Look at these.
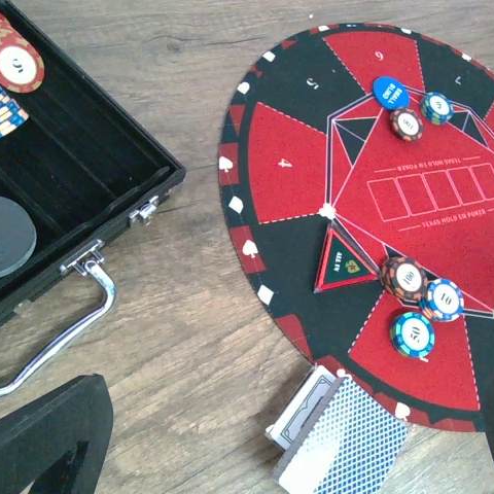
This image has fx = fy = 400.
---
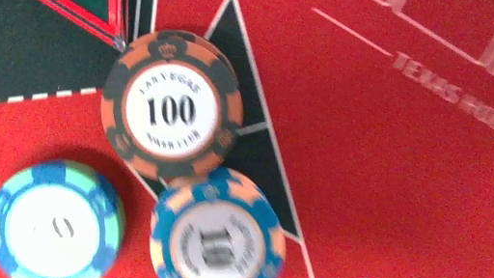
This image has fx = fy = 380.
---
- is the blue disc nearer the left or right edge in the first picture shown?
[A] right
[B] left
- A
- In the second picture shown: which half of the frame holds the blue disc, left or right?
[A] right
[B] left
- B
